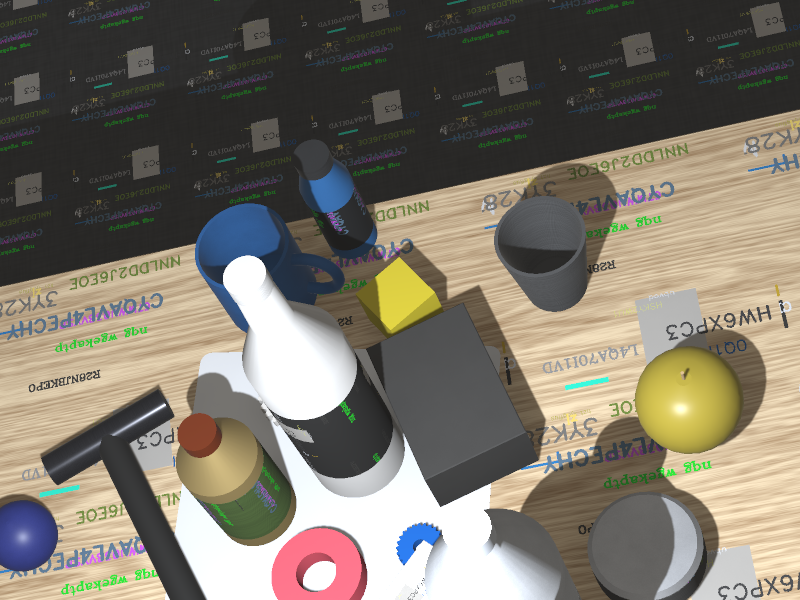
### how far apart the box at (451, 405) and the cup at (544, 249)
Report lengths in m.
Estimated: 0.17 m.

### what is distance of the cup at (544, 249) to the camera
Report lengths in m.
1.60 m, roughly.

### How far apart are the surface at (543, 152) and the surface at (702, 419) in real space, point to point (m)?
They're about 1.32 m apart.

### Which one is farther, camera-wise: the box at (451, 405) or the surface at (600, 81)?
My answer is the surface at (600, 81).

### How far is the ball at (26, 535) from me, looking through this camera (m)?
It's roughly 1.55 m from the lens.

